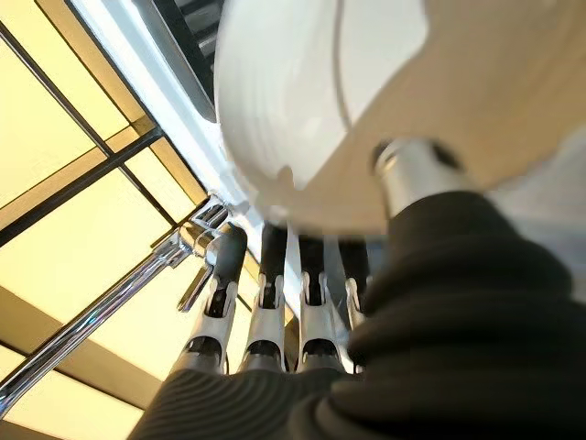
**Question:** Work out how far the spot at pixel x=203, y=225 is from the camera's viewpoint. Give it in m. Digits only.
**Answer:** 0.327

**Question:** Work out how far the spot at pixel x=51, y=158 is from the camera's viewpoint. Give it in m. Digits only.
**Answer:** 0.309

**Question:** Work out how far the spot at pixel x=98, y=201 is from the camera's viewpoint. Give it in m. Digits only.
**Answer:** 0.353

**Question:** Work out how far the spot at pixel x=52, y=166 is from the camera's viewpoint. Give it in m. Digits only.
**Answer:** 0.310

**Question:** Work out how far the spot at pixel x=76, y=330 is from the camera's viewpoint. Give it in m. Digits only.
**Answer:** 0.300

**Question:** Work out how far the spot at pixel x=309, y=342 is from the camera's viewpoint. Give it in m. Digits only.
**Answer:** 0.104

